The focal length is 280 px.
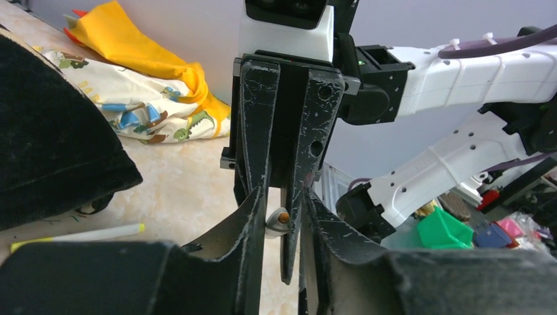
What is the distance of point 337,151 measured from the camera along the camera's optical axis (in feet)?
2.450

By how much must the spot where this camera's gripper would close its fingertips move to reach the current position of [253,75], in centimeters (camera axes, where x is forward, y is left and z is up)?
(0.8, 1.6, 6.4)

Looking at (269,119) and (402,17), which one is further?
(402,17)

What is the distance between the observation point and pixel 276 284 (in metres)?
0.412

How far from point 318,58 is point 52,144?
232 millimetres

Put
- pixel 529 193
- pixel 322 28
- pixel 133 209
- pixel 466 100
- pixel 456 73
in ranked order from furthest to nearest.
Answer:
pixel 529 193
pixel 133 209
pixel 466 100
pixel 456 73
pixel 322 28

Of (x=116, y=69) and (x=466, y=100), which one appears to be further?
(x=116, y=69)

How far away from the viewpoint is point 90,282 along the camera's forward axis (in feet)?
0.102

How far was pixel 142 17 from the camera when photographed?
1.998ft

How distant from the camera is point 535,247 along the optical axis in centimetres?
301.8

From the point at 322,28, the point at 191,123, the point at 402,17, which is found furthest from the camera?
the point at 402,17

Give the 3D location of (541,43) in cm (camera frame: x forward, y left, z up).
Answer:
(29.5, -27.1, 12.0)

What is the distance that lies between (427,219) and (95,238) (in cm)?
75.0

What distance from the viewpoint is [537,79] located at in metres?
0.289

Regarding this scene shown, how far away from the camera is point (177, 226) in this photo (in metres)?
0.391

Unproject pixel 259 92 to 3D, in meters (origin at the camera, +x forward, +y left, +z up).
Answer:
(0.160, 0.014, 0.037)

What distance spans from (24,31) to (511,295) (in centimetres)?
71.9

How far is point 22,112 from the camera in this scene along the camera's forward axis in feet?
0.705

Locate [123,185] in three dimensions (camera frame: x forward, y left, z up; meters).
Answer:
(0.309, 0.175, -0.031)

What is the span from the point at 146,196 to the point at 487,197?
5.048m

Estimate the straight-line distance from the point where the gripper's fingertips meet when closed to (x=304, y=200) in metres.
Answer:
0.014

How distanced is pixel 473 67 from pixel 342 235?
0.907ft

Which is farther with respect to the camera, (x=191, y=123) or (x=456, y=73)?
(x=191, y=123)

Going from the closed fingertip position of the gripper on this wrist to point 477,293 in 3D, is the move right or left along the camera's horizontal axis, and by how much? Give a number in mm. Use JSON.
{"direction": "right", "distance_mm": 21}

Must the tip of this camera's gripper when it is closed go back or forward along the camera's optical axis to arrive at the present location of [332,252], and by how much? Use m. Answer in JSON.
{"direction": "back", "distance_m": 0.079}

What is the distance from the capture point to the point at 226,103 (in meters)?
0.694

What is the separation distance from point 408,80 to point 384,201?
0.198 meters
